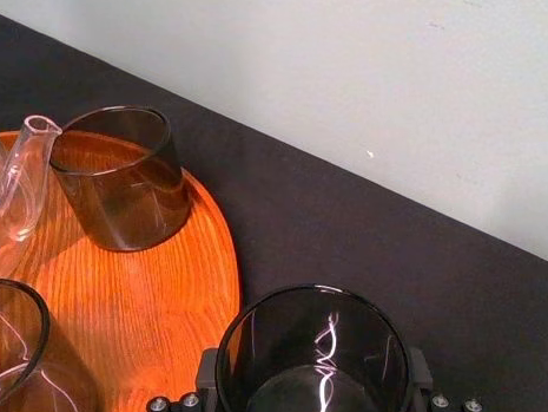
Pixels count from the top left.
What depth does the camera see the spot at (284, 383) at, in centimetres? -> 19.5 cm
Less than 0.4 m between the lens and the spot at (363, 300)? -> yep
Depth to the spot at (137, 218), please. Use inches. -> 10.6 in
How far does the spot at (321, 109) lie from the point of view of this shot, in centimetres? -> 33.3 cm
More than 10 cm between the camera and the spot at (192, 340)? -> yep
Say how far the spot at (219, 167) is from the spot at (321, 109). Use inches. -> 3.4 in
